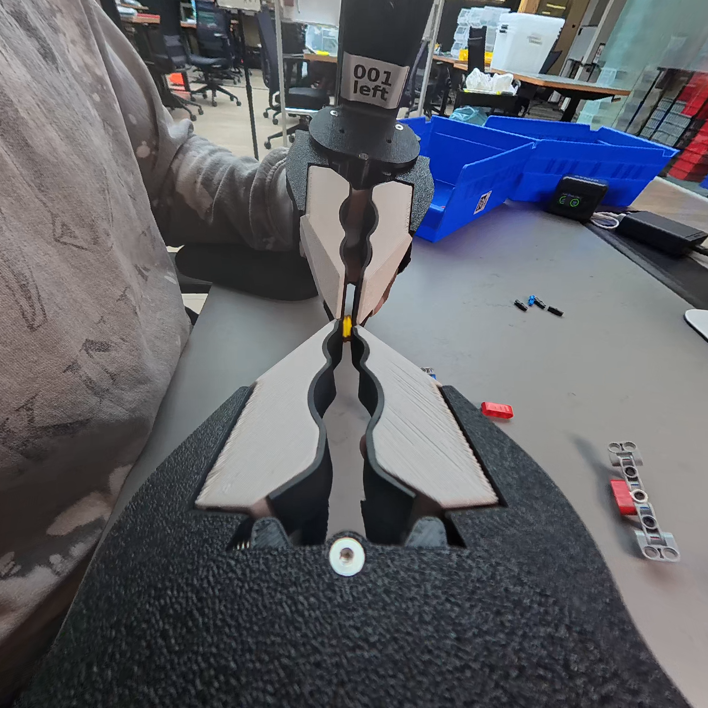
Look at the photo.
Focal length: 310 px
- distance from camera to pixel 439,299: 35 cm
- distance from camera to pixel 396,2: 15 cm
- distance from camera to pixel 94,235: 18 cm
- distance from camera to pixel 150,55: 334 cm
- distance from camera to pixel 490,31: 383 cm
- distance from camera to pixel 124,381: 19 cm
